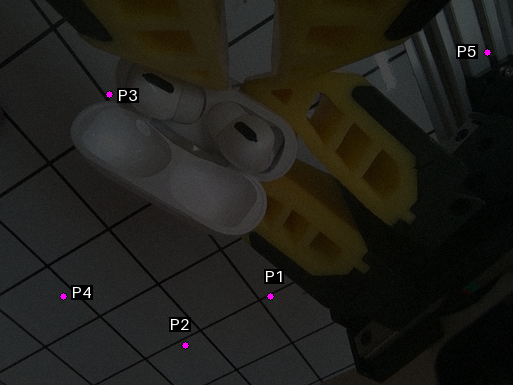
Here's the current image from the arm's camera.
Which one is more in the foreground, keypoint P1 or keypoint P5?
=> keypoint P5
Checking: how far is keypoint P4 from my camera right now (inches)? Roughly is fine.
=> 17 inches
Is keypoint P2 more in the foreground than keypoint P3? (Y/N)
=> N
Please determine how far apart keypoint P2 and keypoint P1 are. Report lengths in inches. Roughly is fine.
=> 6 inches
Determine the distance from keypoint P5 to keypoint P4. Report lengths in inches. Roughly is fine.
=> 23 inches
